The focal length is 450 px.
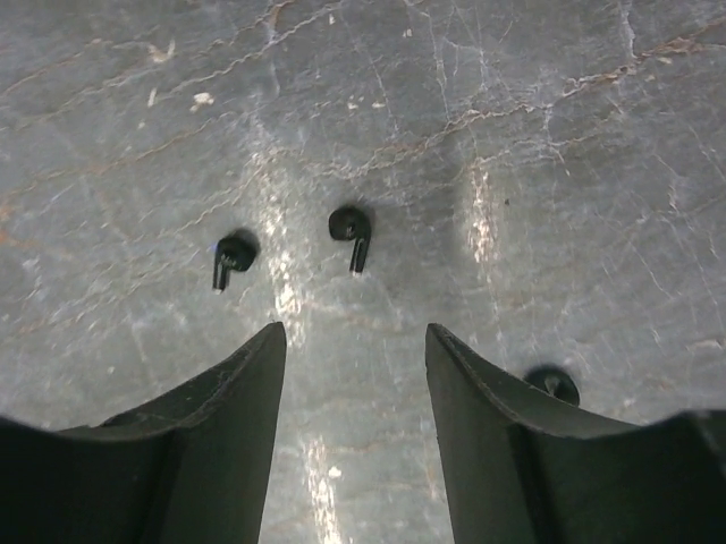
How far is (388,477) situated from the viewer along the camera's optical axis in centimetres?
24.5

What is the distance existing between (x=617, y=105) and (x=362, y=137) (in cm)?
10.1

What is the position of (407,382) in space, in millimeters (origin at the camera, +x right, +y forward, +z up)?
(24, 224, -55)

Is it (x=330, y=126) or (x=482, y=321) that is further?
(x=482, y=321)

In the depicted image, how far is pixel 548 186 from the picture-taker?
18.5 centimetres

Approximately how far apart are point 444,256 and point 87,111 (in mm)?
172

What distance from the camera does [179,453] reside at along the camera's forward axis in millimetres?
61

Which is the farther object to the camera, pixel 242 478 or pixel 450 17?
pixel 450 17

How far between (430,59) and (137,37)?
122mm

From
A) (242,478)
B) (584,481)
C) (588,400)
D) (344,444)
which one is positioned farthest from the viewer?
(344,444)

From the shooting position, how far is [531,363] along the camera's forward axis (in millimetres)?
212

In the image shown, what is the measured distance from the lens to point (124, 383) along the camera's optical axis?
9.63 inches

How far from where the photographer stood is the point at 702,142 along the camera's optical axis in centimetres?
17.3

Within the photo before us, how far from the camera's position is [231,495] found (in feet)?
0.28

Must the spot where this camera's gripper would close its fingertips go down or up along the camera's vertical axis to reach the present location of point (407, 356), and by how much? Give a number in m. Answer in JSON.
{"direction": "down", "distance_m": 0.021}

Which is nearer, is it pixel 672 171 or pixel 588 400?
pixel 672 171

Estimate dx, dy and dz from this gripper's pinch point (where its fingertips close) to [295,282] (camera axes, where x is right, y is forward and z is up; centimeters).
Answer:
(-2.9, 6.4, 1.6)

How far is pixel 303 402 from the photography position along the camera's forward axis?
0.772 feet

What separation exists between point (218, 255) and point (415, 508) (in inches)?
7.02

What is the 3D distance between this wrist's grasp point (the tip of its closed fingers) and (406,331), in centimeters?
7.0

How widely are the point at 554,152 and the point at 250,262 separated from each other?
14.0cm

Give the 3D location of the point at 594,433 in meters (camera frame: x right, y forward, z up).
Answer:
(0.033, 0.061, -0.022)

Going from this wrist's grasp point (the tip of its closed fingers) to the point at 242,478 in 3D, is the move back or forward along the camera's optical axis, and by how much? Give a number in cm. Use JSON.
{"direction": "back", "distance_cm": 5.6}

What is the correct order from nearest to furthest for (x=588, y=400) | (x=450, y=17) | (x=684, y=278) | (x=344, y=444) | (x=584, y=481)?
(x=584, y=481)
(x=450, y=17)
(x=684, y=278)
(x=588, y=400)
(x=344, y=444)

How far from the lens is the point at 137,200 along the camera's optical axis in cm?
20.8

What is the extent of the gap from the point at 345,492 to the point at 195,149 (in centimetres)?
20.0

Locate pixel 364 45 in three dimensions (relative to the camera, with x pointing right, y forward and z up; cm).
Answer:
(0.1, 17.5, 9.0)
